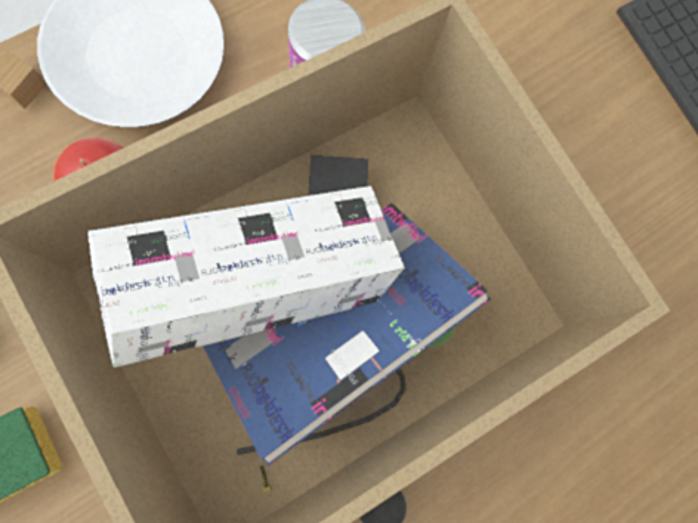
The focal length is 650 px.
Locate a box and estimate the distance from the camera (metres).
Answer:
(238,271), 0.436 metres

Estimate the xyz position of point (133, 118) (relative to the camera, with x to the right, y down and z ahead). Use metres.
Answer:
(-0.205, -0.136, 0.629)

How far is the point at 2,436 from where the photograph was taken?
21.88 inches

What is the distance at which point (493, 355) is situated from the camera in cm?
62.5

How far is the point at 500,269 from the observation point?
0.642 metres

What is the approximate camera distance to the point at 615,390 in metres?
0.629

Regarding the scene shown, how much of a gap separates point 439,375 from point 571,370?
178mm

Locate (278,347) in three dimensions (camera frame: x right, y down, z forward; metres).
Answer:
(-0.057, 0.070, 0.536)

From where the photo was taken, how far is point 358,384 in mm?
488

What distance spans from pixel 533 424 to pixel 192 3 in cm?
53.5

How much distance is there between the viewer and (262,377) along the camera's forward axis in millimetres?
522

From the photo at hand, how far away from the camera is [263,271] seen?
441mm

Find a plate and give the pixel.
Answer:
(130, 45)

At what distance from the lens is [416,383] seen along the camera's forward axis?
616 mm
